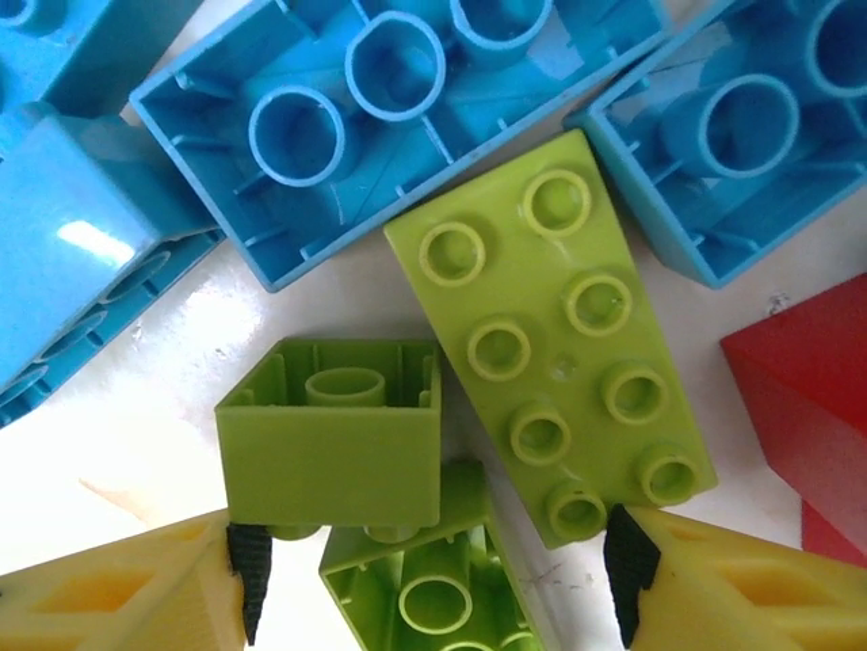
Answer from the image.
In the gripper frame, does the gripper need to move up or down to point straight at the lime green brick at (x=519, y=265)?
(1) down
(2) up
2

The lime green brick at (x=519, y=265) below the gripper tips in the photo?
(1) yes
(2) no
2

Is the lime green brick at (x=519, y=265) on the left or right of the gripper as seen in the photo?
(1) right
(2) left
1

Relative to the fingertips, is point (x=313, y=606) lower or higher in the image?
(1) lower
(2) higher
1

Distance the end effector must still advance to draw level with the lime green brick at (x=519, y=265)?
0.7 cm

